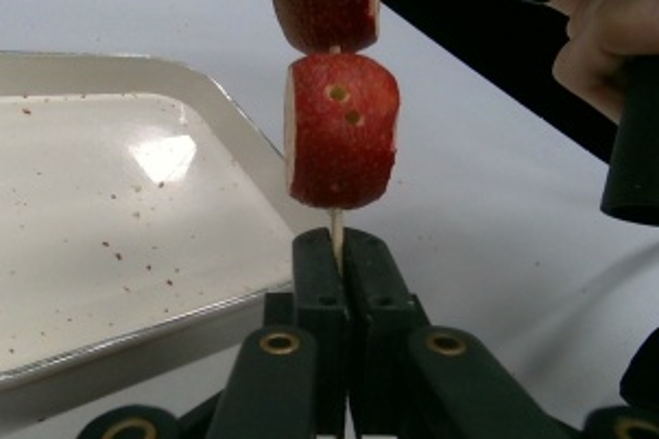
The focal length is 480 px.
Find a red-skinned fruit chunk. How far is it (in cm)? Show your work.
Position in the image: (341, 88)
Edges: (341, 53), (341, 208)
Span in the image = 208 - 53 = 155 px
Real span ≈ 2.8 cm
Depth = focal length * real span / span in the image = 480 * 2.8 / 155 = 8.7 cm
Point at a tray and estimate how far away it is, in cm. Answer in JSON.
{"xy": [62, 212], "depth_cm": 16.8}
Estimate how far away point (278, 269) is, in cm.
18.3
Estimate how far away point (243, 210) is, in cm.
20.1
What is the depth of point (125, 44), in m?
0.276
